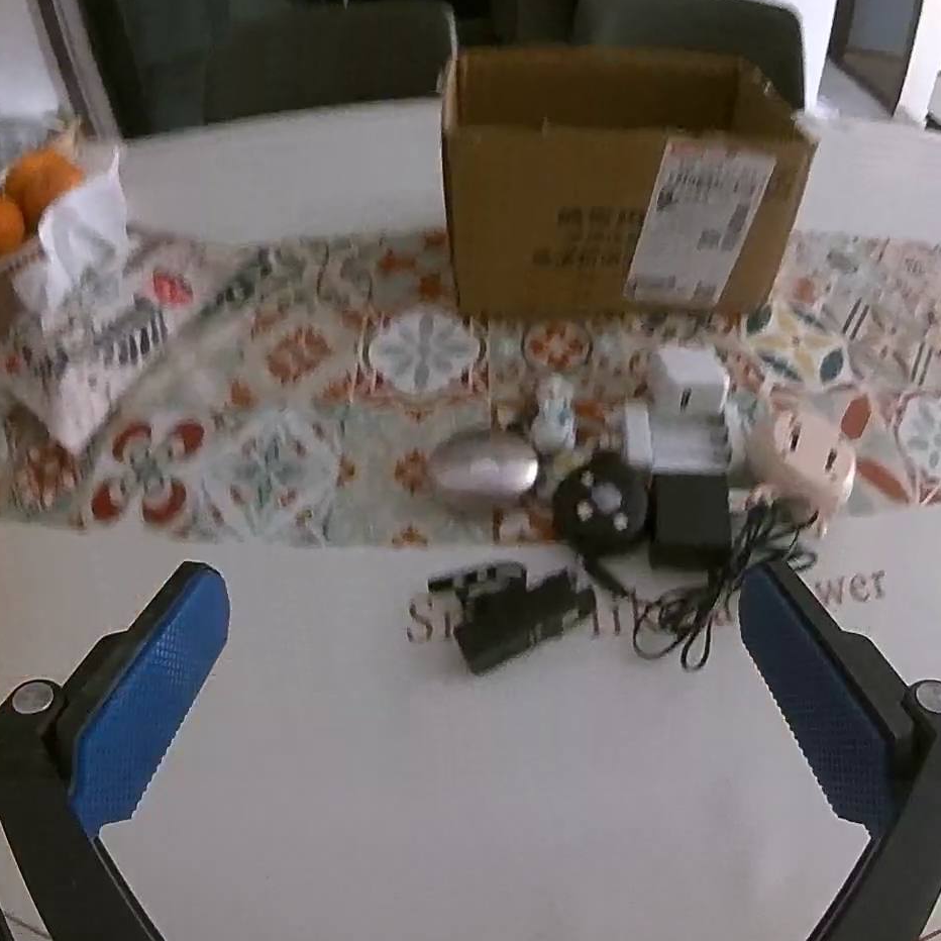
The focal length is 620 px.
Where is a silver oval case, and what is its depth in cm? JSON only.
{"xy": [487, 474], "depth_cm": 33.4}
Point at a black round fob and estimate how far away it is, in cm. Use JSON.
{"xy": [598, 504], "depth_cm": 32.0}
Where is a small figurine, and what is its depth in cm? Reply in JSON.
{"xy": [554, 413], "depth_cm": 36.2}
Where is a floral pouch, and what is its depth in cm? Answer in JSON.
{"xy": [108, 332], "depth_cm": 39.3}
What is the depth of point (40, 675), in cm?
27.9
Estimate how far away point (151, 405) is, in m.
0.415
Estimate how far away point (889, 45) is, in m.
2.678
